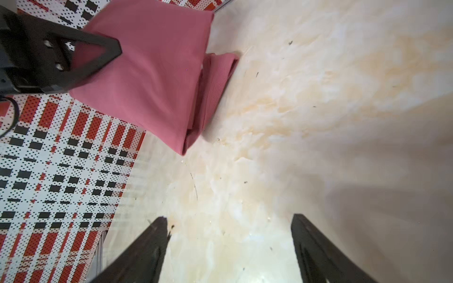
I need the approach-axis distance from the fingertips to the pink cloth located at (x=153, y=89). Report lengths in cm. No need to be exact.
14 cm
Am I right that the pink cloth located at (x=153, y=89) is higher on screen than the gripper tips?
Yes
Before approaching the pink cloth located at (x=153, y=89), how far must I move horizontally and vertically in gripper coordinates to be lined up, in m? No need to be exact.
Left: 0.09 m, up: 0.05 m
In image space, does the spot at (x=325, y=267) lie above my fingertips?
No
